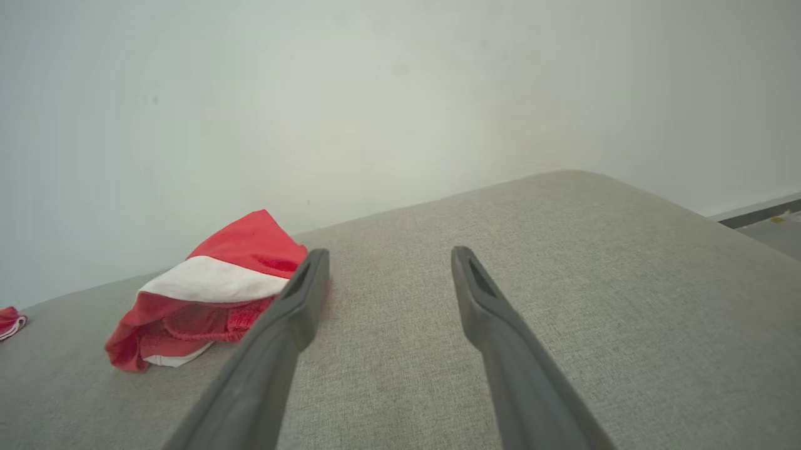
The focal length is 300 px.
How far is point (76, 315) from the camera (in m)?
0.383
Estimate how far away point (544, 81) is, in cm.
56.1
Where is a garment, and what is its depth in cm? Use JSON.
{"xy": [176, 308], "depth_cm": 23.0}
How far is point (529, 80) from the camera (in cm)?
55.9
